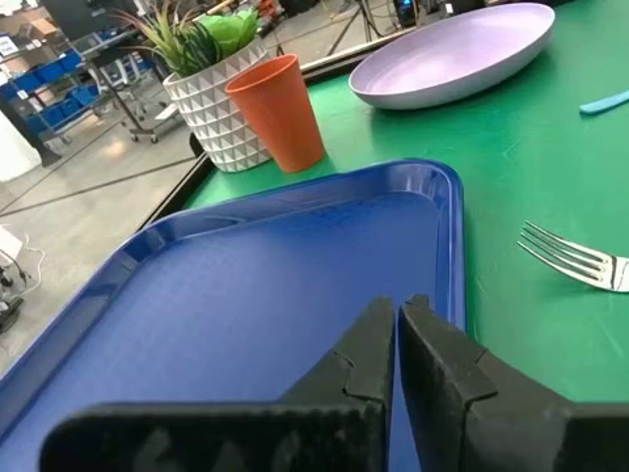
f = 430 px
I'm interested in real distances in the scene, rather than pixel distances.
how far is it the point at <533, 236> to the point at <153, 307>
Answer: I get 310 mm.
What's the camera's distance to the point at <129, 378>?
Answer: About 323 mm from the camera.
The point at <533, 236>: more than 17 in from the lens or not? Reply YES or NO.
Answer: NO
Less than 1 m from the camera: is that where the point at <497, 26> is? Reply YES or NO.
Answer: YES
